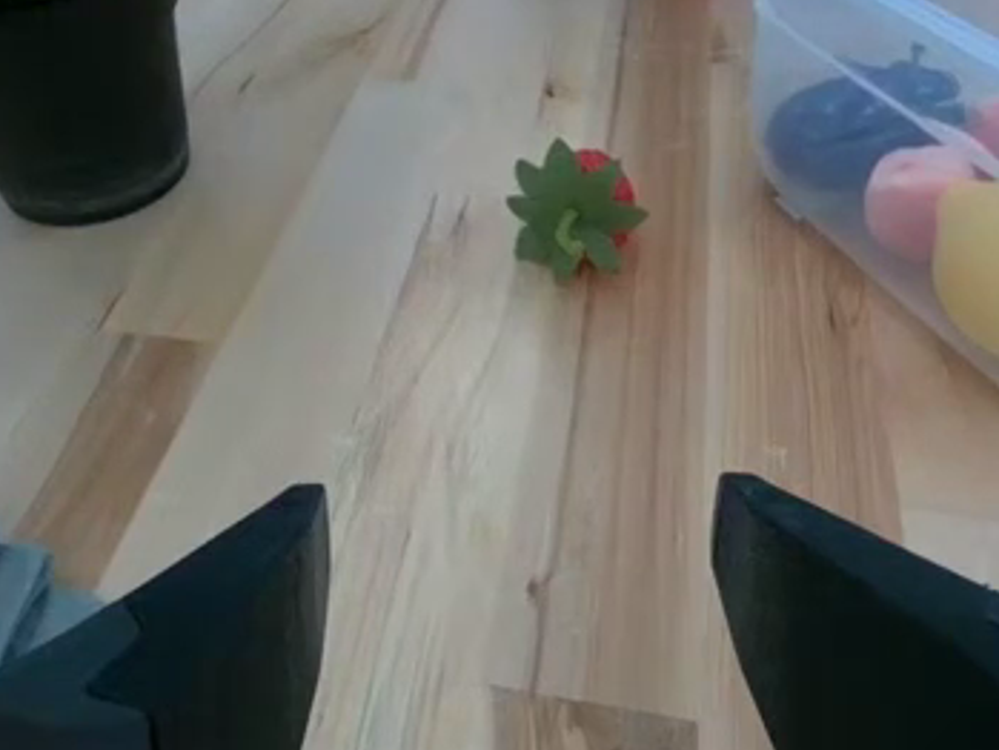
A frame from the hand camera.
**Question:** Looking at this photo, what's the depth of the red toy strawberry located at (576,207)? I need it in m. Answer in a sentence.
**Answer:** Relative to the camera, the red toy strawberry located at (576,207) sits at a depth of 0.258 m.

**Question:** Relative to the hand, does the red toy strawberry located at (576,207) fall on the left or right? Answer in a sentence.
**Answer:** The red toy strawberry located at (576,207) lies to the gripper's right.

